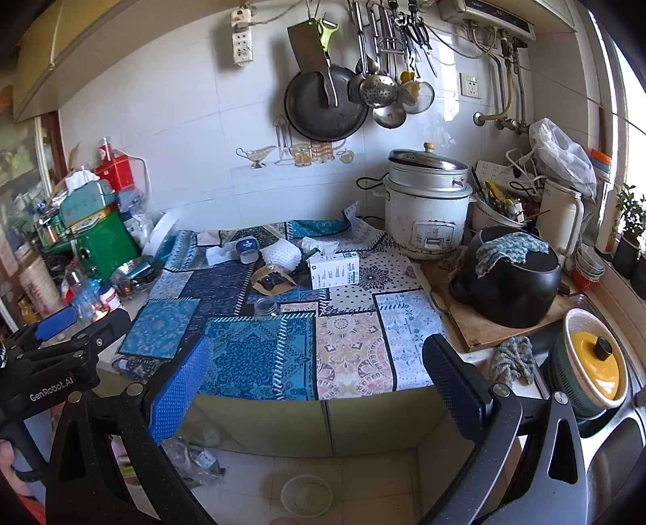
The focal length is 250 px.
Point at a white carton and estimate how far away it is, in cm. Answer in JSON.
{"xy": [339, 268], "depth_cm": 57.0}
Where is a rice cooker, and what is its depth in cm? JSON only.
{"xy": [429, 190], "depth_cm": 52.2}
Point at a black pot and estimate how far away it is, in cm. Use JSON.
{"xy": [514, 296], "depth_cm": 36.2}
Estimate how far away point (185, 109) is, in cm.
60.9
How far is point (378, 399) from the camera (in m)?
0.444
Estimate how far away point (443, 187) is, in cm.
51.2
